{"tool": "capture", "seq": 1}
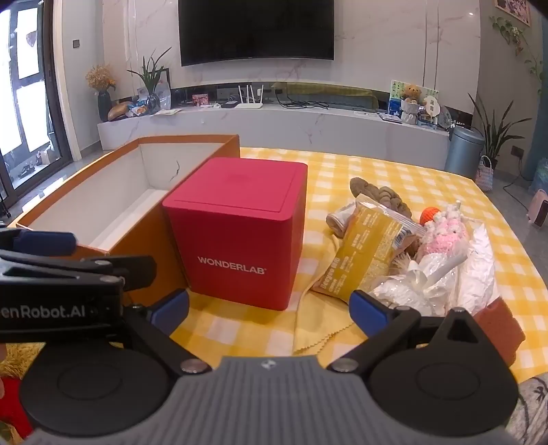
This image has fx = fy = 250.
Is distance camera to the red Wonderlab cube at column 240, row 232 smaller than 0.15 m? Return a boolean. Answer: false
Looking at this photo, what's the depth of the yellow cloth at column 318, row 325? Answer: 0.254 m
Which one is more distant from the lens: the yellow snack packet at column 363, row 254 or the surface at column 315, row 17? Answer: the surface at column 315, row 17
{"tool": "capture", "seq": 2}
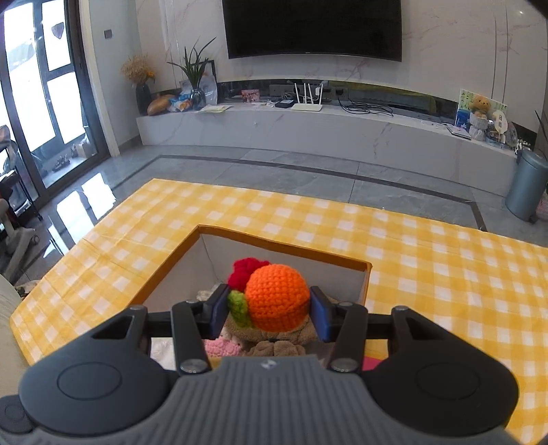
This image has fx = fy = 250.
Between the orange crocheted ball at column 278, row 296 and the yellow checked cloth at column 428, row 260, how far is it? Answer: 0.374 m
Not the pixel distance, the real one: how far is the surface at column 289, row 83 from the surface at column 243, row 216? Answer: 1.547 m
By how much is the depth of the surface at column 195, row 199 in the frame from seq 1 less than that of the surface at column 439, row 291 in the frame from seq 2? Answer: 0.100 m
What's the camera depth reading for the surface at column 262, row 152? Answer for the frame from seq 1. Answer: 0.658 m
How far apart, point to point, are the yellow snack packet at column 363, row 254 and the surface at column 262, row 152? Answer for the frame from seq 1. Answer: 0.476 m
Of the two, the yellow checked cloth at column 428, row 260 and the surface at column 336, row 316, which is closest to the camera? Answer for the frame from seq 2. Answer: the surface at column 336, row 316
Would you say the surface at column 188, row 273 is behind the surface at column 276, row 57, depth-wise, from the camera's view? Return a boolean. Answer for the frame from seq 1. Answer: false
